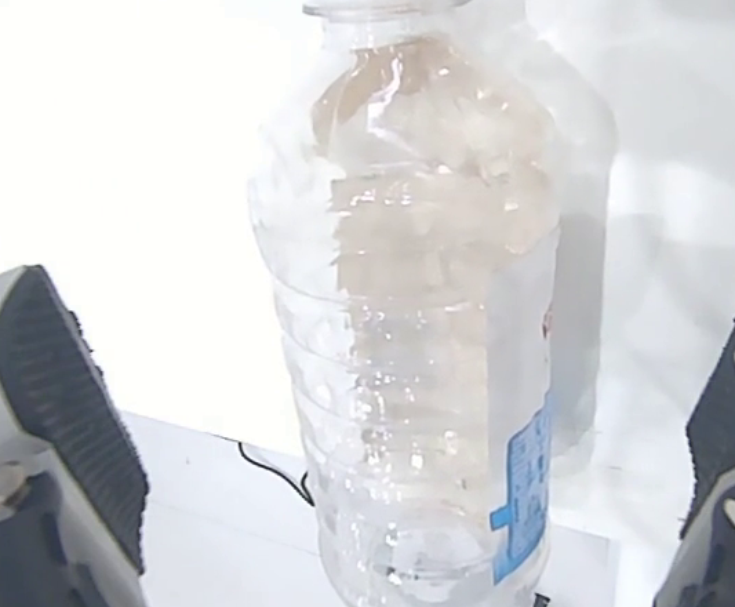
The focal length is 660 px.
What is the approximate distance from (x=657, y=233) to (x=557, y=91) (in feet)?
0.14

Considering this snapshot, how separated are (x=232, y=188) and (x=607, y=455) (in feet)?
0.46

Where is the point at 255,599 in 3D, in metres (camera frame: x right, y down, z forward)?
(-0.272, 0.722, 1.625)

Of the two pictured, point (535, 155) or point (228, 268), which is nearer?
point (535, 155)

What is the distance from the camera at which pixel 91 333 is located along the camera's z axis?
0.917 ft

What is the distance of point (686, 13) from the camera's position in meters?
0.13

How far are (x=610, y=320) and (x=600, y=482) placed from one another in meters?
0.06

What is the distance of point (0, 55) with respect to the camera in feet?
0.70

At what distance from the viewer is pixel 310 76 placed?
0.550ft

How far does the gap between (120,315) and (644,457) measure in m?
0.20

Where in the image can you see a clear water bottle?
[425,275]

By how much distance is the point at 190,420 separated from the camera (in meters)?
0.28

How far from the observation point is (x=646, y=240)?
0.16 metres

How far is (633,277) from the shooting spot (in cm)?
16.3

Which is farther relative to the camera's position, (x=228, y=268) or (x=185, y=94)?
(x=228, y=268)

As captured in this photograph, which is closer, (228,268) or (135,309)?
(228,268)

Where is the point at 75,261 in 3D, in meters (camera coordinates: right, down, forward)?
(-0.112, -0.016, 0.256)

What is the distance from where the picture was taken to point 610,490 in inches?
8.01
